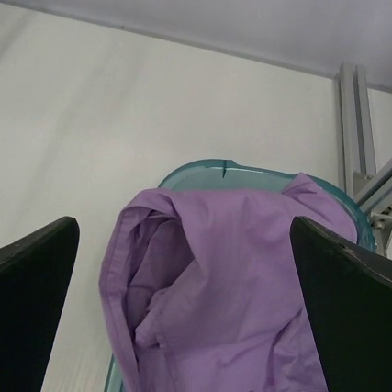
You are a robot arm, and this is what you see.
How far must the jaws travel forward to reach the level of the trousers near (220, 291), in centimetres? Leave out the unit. 3.3
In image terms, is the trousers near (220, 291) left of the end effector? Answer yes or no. no
